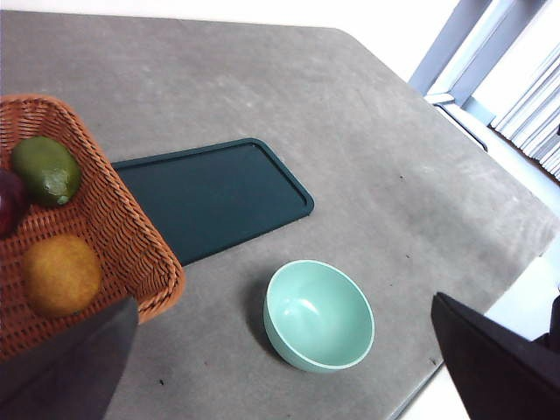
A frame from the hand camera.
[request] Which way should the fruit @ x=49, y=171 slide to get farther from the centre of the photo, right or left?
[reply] Left
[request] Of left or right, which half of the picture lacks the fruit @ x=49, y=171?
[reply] Right
